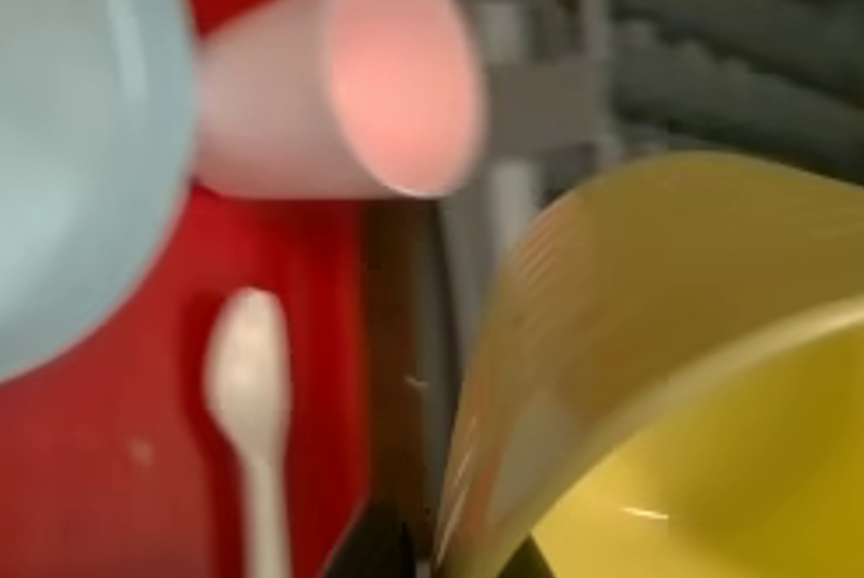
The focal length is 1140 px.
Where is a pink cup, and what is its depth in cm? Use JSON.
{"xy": [341, 103], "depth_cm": 32.0}
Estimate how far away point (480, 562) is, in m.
0.075
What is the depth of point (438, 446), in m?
0.453
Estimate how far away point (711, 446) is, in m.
0.148
